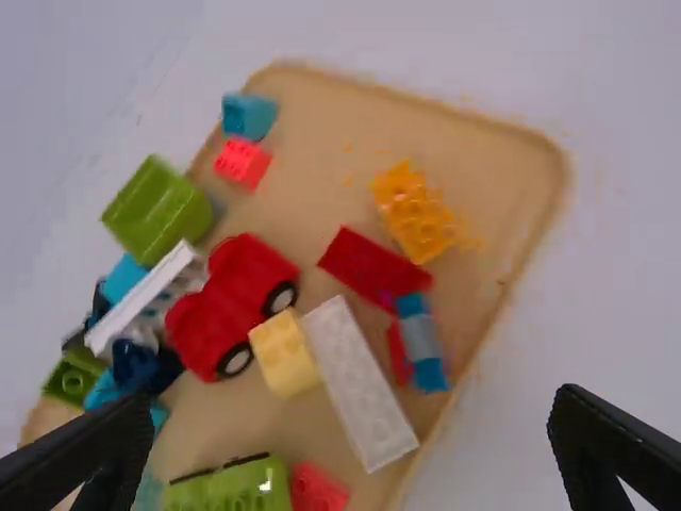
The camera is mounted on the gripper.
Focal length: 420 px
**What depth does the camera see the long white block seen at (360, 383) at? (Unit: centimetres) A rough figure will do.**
23 cm.

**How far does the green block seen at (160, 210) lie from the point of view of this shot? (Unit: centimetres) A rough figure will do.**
30 cm.

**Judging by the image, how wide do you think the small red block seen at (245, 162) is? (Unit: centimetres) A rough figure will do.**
4 cm.

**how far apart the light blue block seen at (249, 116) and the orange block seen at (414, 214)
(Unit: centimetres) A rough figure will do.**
16 cm.

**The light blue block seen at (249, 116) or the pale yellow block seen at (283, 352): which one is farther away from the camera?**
The light blue block.

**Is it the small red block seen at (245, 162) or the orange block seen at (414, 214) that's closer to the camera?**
The orange block.

